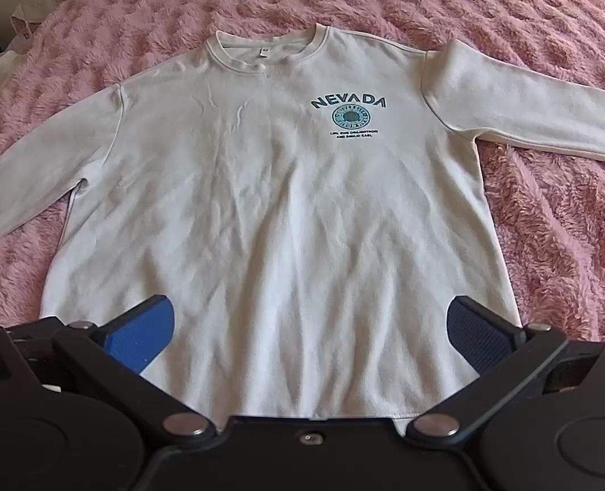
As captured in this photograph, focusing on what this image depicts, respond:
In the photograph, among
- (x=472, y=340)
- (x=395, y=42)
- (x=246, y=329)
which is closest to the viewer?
(x=472, y=340)

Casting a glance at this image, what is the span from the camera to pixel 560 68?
55.1 centimetres

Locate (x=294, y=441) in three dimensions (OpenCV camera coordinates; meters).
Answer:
(-0.001, 0.029, 0.058)

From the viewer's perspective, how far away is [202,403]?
35.2 centimetres

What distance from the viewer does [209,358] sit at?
375 millimetres

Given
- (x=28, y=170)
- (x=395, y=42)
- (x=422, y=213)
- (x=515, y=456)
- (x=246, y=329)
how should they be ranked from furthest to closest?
(x=395, y=42) > (x=28, y=170) > (x=422, y=213) > (x=246, y=329) > (x=515, y=456)

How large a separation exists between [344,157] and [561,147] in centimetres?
27.6

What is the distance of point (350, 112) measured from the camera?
525mm

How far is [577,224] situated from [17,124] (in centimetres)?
84.6

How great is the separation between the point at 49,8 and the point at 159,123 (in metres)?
1.633

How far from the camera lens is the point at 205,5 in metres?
0.752

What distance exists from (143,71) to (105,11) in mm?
337

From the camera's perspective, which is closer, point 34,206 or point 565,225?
point 565,225

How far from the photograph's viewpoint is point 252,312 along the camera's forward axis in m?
0.393

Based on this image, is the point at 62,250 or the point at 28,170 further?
the point at 28,170

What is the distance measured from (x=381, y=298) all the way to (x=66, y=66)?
0.703m

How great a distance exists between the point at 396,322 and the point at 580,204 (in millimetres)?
264

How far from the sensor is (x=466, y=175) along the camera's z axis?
45.6 centimetres

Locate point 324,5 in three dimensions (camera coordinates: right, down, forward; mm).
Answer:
(38, -419, 660)

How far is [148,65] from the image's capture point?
633 millimetres

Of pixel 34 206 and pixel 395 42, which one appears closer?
pixel 34 206

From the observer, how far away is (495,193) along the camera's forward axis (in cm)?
43.5

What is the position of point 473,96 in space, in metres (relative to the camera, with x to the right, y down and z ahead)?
(0.233, -0.199, 0.518)
